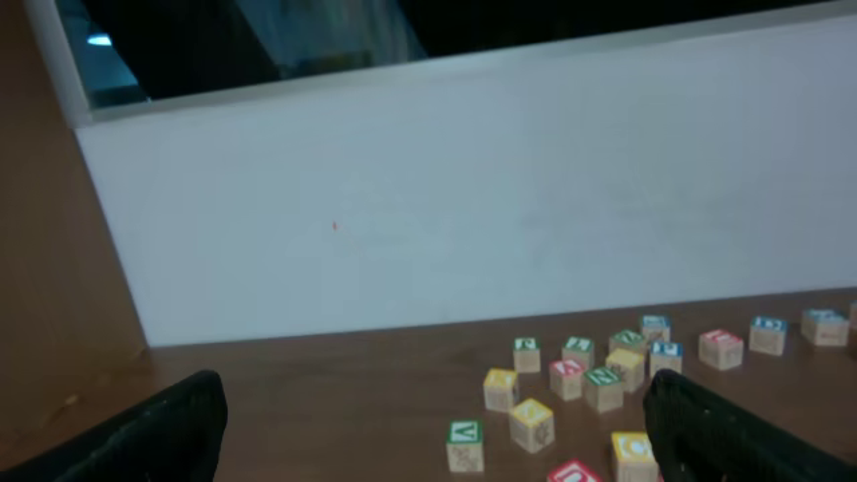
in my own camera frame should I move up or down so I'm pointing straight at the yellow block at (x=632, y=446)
down

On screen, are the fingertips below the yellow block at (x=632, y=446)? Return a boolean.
false

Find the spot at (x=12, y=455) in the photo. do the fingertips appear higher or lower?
higher

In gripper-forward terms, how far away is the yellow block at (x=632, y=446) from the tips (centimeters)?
17 cm

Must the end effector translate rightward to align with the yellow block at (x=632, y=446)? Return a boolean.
true

